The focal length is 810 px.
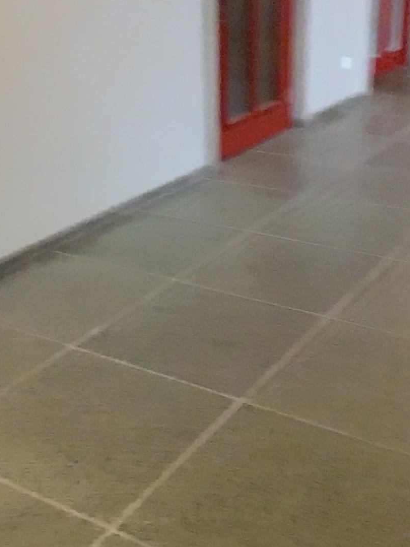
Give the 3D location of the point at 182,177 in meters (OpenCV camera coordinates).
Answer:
(-0.13, -0.57, 4.73)

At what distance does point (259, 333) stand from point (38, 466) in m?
1.01

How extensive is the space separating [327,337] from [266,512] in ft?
3.19

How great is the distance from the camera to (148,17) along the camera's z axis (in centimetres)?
426

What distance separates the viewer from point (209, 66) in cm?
489

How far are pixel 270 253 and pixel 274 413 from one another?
1.28 meters

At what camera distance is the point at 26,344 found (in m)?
2.86

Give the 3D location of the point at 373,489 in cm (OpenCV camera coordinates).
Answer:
(43, 56, 213)

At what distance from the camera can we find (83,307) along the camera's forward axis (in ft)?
10.3

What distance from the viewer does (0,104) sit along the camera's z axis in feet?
11.1

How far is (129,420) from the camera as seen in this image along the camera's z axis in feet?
7.96

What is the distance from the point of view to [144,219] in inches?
161

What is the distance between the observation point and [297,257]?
3587 millimetres

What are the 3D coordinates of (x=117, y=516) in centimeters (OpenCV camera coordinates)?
(-22, 61, 203)

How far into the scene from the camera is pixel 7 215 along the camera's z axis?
3.57 m
